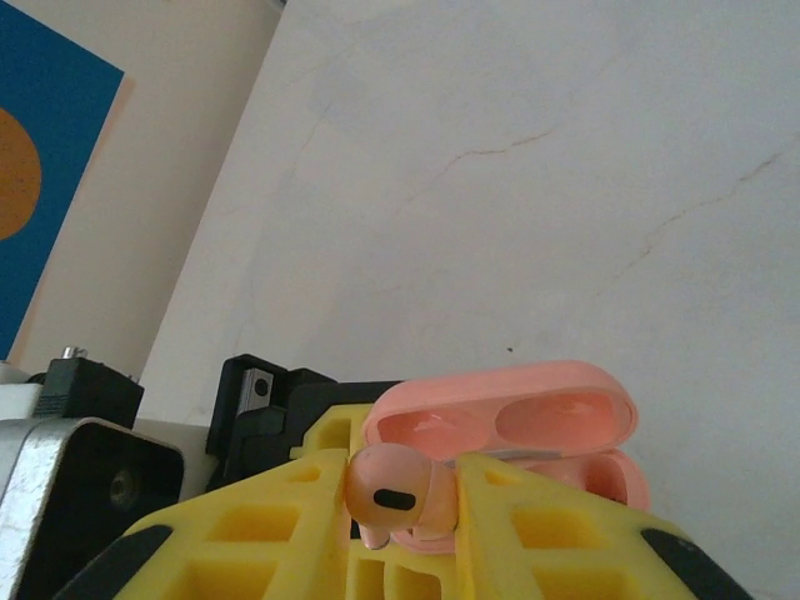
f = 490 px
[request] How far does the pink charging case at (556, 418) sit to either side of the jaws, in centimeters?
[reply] right: 3.4
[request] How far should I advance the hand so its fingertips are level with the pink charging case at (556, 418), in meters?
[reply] 0.016
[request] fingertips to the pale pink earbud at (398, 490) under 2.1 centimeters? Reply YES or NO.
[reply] YES
